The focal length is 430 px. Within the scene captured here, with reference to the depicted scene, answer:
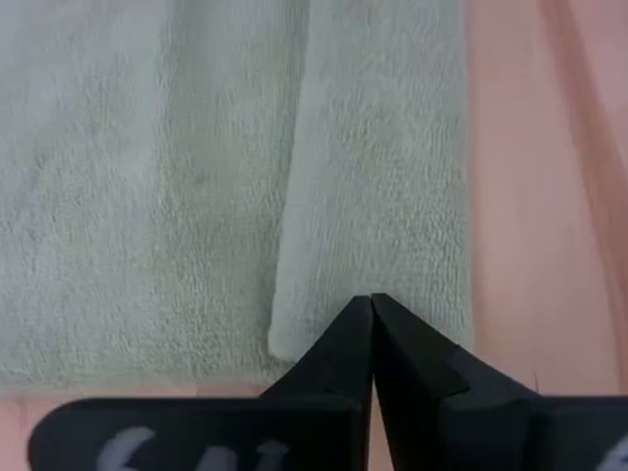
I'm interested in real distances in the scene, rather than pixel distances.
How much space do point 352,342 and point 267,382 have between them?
0.189 ft

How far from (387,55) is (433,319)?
0.275ft

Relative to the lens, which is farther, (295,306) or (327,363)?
(295,306)

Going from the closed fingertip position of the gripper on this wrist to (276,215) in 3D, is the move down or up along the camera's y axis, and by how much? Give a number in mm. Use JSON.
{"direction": "up", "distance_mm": 27}

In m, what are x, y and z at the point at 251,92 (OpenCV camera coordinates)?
(-0.021, -0.049, 0.147)

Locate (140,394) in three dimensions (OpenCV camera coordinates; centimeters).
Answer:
(-5.5, 5.0, 13.4)

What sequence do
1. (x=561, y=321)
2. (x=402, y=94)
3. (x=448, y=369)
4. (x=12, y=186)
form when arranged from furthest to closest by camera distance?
(x=12, y=186) → (x=402, y=94) → (x=561, y=321) → (x=448, y=369)

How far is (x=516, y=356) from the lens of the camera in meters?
0.109

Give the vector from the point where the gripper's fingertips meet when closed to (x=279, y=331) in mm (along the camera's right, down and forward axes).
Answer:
(-24, 8, 17)

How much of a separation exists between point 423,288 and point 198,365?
0.236 feet

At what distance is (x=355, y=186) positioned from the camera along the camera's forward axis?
130 mm

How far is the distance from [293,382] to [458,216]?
0.260ft

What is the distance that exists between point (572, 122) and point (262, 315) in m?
0.106

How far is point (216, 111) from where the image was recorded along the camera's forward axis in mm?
149

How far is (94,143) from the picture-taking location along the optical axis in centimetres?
15.6

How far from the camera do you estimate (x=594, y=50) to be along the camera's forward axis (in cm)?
12.0

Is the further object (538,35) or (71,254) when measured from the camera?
(71,254)

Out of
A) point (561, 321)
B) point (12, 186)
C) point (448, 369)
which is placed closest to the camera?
point (448, 369)

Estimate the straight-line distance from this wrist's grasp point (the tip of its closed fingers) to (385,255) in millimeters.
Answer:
21

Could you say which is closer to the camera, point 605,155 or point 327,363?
point 327,363

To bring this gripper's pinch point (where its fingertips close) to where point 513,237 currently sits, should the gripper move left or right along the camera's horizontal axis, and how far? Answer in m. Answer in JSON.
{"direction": "right", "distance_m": 0.042}

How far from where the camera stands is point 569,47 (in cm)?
12.2

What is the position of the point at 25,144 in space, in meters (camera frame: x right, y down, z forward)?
(-0.109, -0.034, 0.163)

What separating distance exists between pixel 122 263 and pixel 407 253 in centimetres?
9.4

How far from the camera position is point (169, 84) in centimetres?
15.4

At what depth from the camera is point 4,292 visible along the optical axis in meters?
0.150

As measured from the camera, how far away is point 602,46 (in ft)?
0.392
